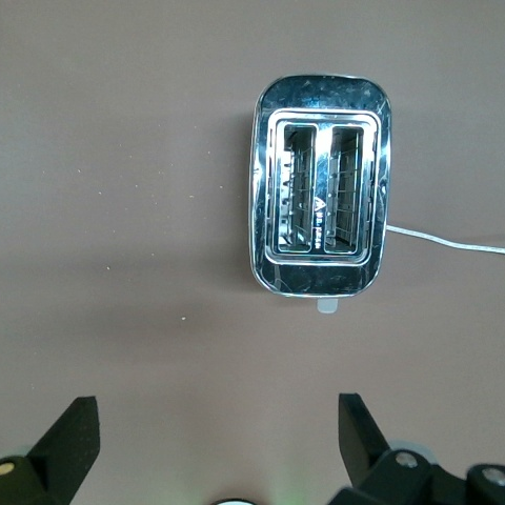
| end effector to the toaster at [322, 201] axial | 12 inches |
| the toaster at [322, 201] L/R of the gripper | right |
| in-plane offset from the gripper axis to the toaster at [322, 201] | 4 inches right / 3 inches up |
